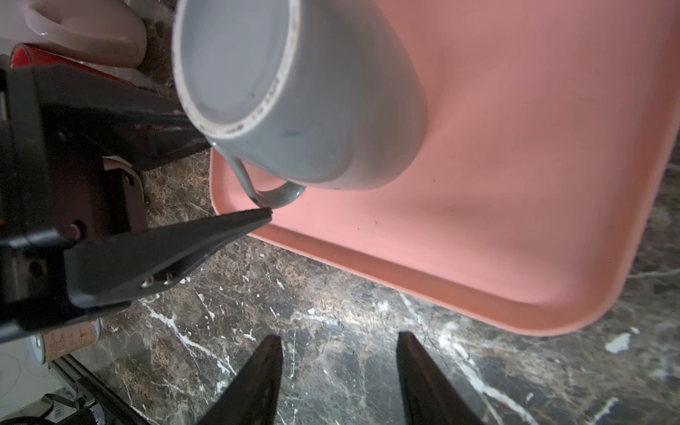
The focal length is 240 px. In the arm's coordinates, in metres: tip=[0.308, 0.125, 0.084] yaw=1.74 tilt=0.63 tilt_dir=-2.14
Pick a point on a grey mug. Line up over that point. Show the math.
Grey mug: at (301, 92)
Going straight down, the gripper lands at: (389, 284)
Gap right in the image ≈ 0.005 m, after correcting for the viewing angle (in raw pixels, the point is left of the landing spot)
Gap up in the image ≈ 0.081 m
Image right, in the arm's axes = (cos(yaw), sin(yaw)) = (cos(1.74), sin(1.74)) = (-0.168, 0.986)
Image up, in the arm's axes = (-sin(yaw), cos(yaw)) = (-0.986, -0.168)
Move = gap right * image right + gap up * image up = 0.005 * (-0.168, 0.986) + 0.081 * (-0.986, -0.168) = (-0.081, -0.009) m
Goal = tip + move = (0.308, 0.125) + (-0.081, -0.009) = (0.227, 0.116) m
Length of the move = sqrt((-0.081)^2 + (-0.009)^2) = 0.081 m
Lined up already (within 0.02 m)? 0.081 >= 0.02, so no
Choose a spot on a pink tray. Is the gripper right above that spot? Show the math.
Pink tray: at (504, 231)
Going straight down, the gripper lands at: (389, 284)
Gap right in the image ≈ 0.061 m
Gap up in the image ≈ 0.038 m
Image right, in the arm's axes = (cos(yaw), sin(yaw)) = (cos(1.74), sin(1.74)) = (-0.168, 0.986)
Image up, in the arm's axes = (-sin(yaw), cos(yaw)) = (-0.986, -0.168)
Move = gap right * image right + gap up * image up = 0.061 * (-0.168, 0.986) + 0.038 * (-0.986, -0.168) = (-0.048, 0.054) m
Goal = tip + move = (0.308, 0.125) + (-0.048, 0.054) = (0.260, 0.179) m
Length of the move = sqrt((-0.048)^2 + 0.054^2) = 0.072 m
Lined up (within 0.02 m)? 0.072 >= 0.02, so no
